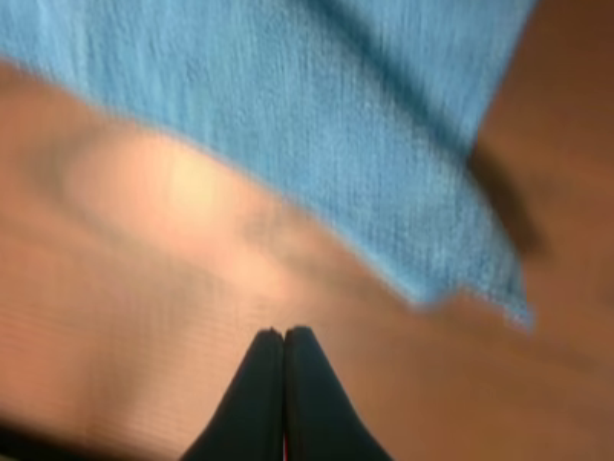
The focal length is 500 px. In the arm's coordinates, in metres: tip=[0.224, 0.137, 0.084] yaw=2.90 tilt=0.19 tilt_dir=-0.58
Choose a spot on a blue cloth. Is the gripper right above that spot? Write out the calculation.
Blue cloth: pixel (297, 34)
Where the gripper would land: (325, 188)
Error right in the picture ≈ -0.010 m
Error up in the picture ≈ 0.054 m
Picture right, in the arm's axes = (cos(yaw), sin(yaw)) = (cos(2.90), sin(2.90)) = (-0.971, 0.239)
Picture up, in the arm's axes = (-sin(yaw), cos(yaw)) = (-0.239, -0.971)
Move = error right × picture right + error up × picture up = -0.010 × (-0.971, 0.239) + 0.054 × (-0.239, -0.971) = (-0.003, -0.055) m
Target = tip + move = (0.224, 0.137) + (-0.003, -0.055) = (0.221, 0.082) m
Distance to move = √((-0.003)² + (-0.055)²) = 0.055 m
Lined up (within 0.02 m)? 0.055 ≥ 0.02, so no
